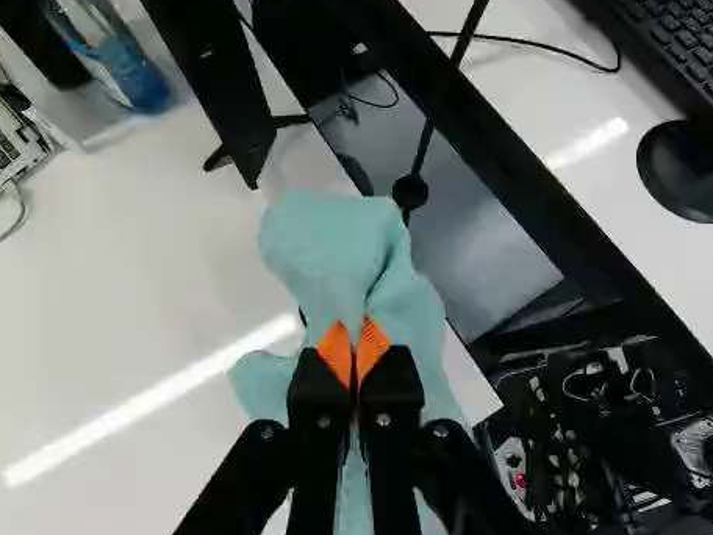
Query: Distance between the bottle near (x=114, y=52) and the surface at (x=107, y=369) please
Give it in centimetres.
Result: 35.9
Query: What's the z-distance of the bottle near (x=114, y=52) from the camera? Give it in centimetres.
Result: 41.8
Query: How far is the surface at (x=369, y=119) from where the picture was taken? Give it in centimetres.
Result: 141.9
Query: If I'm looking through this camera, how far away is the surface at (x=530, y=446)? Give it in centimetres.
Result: 96.4
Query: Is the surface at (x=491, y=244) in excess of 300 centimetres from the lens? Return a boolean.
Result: False
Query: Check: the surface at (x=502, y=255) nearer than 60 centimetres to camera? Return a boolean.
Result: False
